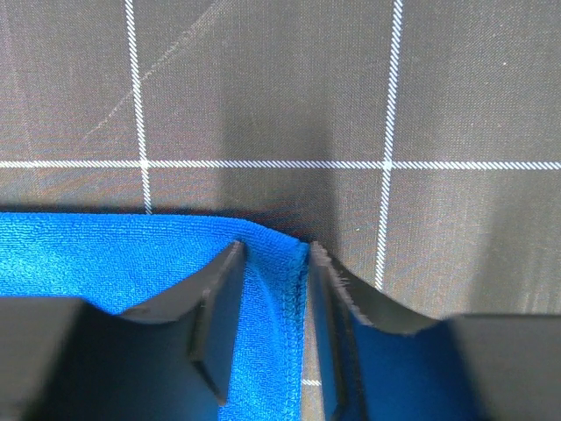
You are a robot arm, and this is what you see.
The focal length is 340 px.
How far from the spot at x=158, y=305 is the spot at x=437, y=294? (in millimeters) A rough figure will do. About 123 mm
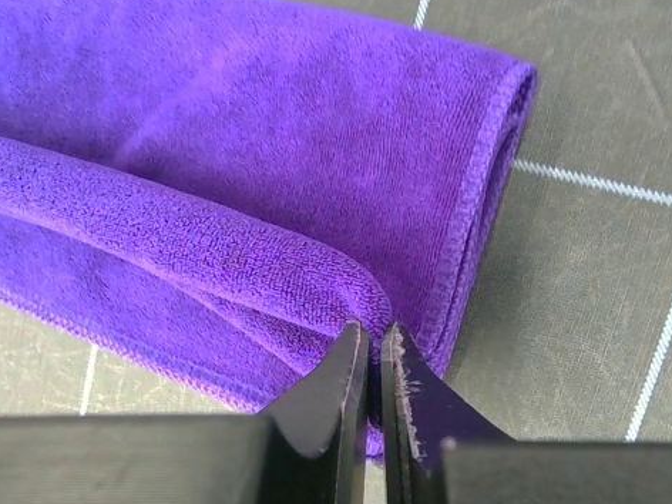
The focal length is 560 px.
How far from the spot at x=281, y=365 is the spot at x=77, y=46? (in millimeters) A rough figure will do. About 144 mm
